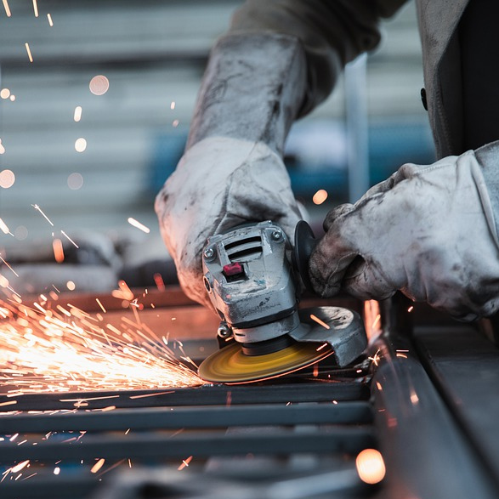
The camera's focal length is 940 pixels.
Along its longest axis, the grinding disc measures 4.2 inches.
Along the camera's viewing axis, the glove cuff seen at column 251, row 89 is 36.8 inches out.
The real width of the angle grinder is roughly 4.8 inches.
